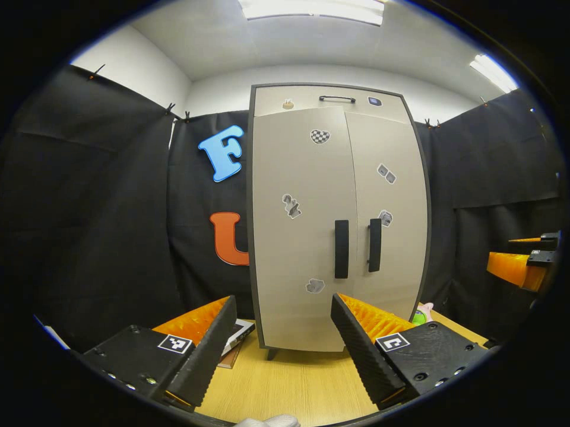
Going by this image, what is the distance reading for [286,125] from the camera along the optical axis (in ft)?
1.478

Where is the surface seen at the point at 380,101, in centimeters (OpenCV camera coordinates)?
(31.3, -42.3, 46.2)

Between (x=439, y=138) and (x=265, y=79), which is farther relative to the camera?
(x=265, y=79)

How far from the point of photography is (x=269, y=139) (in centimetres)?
46.2

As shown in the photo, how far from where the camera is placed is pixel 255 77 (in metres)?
1.572

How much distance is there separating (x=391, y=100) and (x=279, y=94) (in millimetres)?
378

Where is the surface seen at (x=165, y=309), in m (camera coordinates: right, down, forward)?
(-0.659, 0.595, 0.759)

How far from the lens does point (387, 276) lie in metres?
0.438

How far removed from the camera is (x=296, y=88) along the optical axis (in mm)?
483

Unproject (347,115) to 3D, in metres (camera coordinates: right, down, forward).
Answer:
(0.170, -0.307, 0.437)

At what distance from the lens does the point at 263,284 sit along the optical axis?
0.476 metres

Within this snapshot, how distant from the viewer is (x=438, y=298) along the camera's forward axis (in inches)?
36.30

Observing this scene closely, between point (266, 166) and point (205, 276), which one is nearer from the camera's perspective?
point (266, 166)

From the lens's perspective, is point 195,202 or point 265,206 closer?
point 265,206

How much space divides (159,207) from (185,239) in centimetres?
25.7

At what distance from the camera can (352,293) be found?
0.432 metres

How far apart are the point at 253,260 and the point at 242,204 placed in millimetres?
580

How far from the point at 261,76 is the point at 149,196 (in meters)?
1.865

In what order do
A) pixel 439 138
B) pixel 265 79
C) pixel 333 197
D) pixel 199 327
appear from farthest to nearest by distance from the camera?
pixel 265 79 → pixel 439 138 → pixel 333 197 → pixel 199 327

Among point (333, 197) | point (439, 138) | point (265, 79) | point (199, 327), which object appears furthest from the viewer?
point (265, 79)

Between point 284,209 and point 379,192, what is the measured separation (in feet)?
0.799

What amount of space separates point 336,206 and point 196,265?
35.27 inches

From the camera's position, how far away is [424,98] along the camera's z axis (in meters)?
1.169
